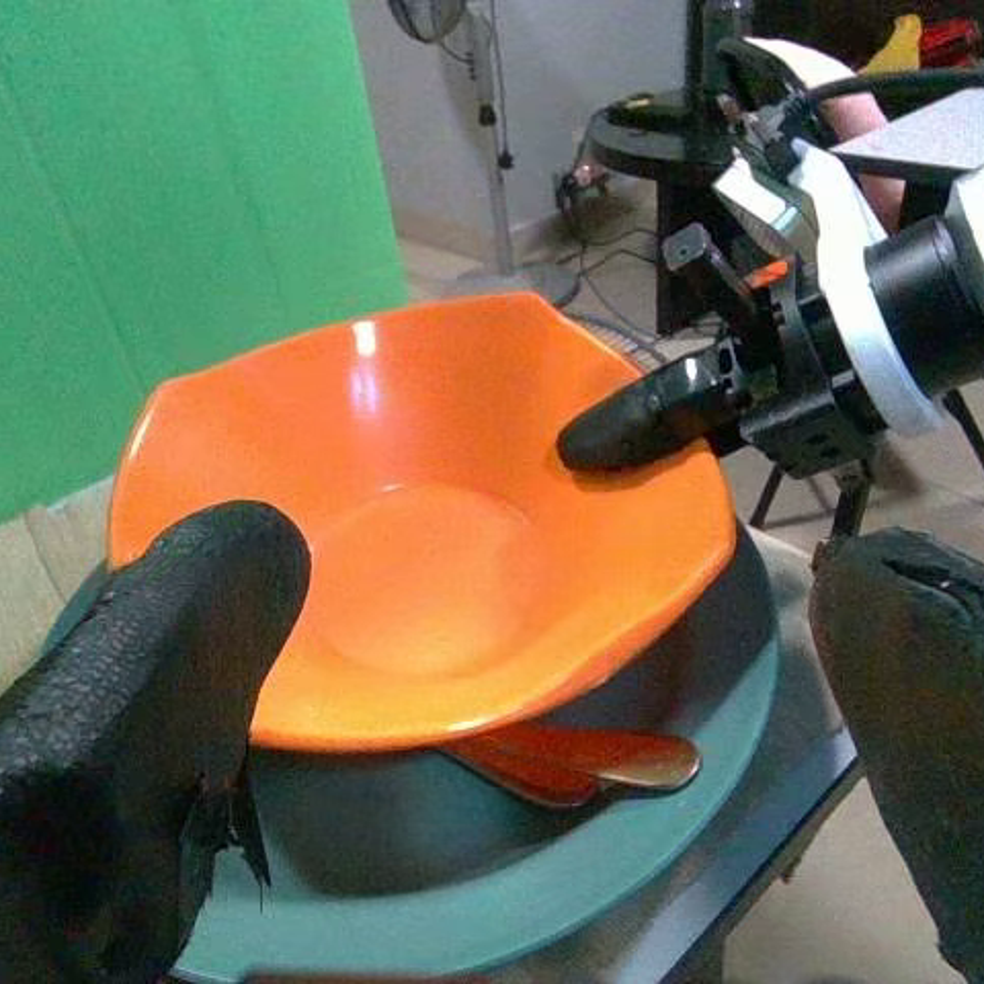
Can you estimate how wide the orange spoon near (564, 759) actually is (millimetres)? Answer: 20 mm
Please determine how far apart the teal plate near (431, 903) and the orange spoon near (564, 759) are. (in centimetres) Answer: 5.0 cm
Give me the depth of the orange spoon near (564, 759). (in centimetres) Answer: 22.9 cm
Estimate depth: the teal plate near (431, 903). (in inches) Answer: 8.4 in
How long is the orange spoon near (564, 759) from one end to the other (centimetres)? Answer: 6.6 cm
